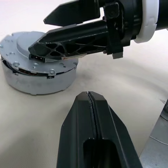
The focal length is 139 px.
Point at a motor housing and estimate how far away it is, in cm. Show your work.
Location: (35, 78)
Edges: (1, 64), (78, 60)
Size in the image = √((78 - 1)² + (64 - 60)²) = 77 px
Real size ≈ 8.3 cm
Distance = focal length · real size / size in the image = 139 · 8.3 / 77 = 15.0 cm
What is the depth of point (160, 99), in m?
0.181
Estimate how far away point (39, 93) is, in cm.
15.1
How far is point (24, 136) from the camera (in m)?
0.116
